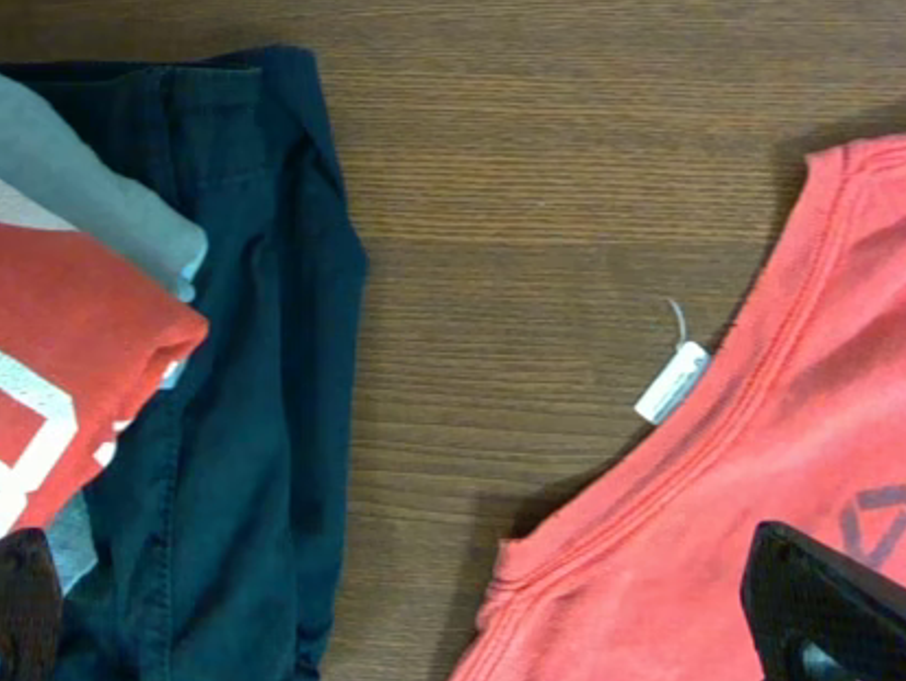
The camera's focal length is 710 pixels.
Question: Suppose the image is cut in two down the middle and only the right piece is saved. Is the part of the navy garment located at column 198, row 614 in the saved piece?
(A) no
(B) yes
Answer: (A) no

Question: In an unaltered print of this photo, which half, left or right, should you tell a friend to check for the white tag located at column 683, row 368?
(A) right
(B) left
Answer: (A) right

